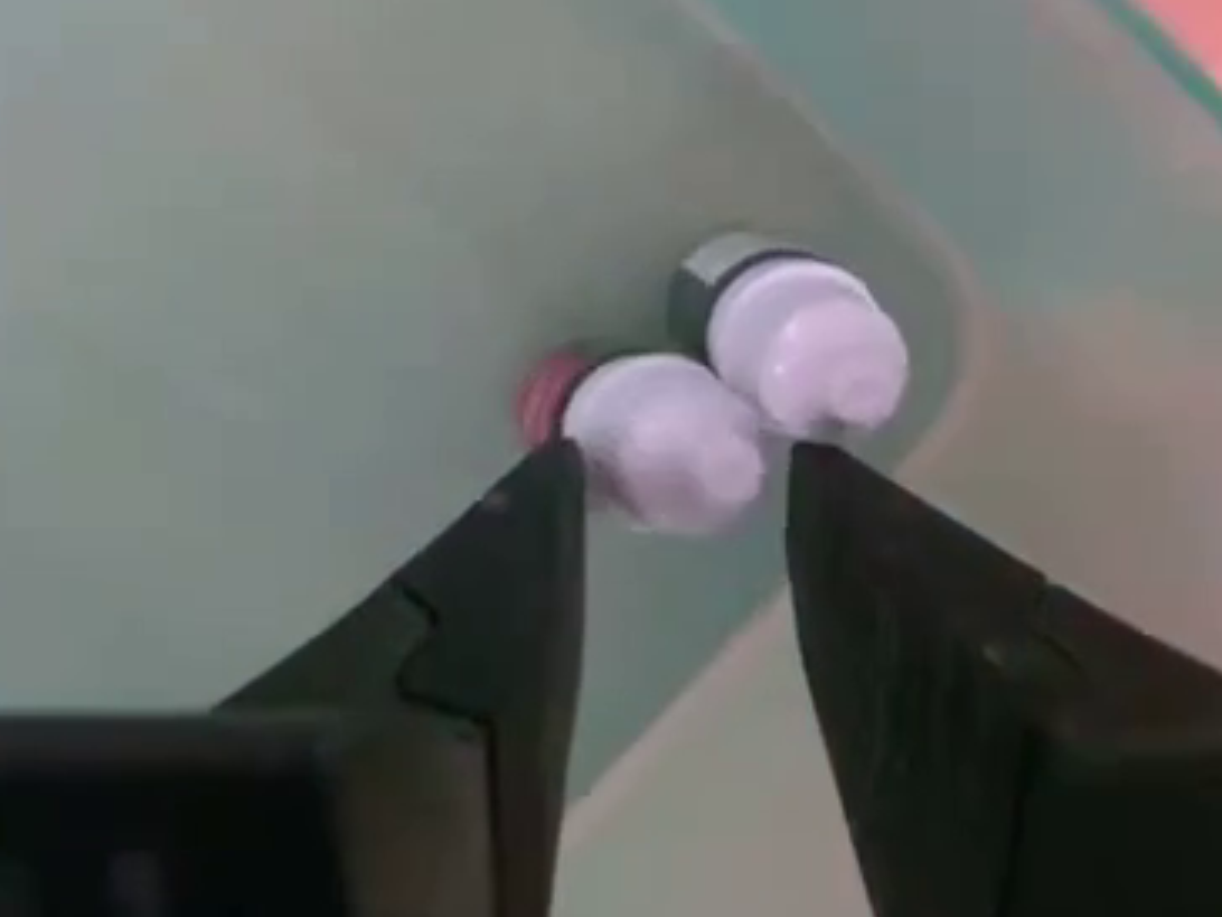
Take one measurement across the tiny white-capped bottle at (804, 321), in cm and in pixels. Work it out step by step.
Real size: about 1.7 cm
Edge pixels: (739, 392), (849, 274)
Size in pixels = sqrt((849 - 739)^2 + (392 - 274)^2) = 161 px
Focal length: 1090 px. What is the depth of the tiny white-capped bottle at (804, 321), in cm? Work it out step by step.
Distance = focal length * real size / size in pixels = 1090 * 1.7 / 161 = 11.5 cm
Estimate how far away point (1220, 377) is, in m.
0.15
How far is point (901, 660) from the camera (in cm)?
7.3
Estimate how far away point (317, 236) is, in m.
0.13
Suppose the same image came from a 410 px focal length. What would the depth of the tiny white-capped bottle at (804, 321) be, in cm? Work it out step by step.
Distance = focal length * real size / size in pixels = 410 * 1.7 / 161 = 4.3 cm
